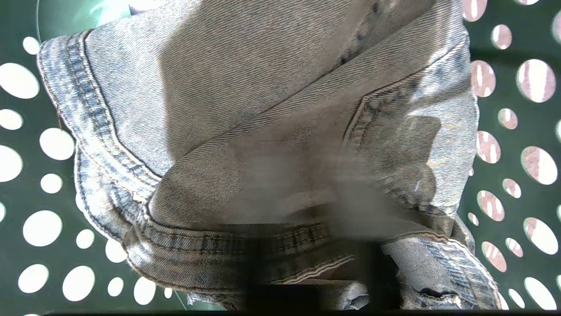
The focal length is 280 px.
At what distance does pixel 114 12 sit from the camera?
18.0 centimetres

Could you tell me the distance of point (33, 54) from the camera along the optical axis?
0.159 m

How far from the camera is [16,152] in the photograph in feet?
0.480

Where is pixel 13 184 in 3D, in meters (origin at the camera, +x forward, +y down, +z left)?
(0.144, 0.013, 0.138)

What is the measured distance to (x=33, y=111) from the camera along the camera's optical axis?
157 mm

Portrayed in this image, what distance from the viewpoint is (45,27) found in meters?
0.165

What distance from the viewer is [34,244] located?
147mm

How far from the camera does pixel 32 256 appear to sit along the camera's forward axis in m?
0.146

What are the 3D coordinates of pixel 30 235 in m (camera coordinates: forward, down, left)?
(0.146, 0.040, 0.132)

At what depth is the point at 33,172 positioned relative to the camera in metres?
0.152

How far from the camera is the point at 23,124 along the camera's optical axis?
5.96 inches
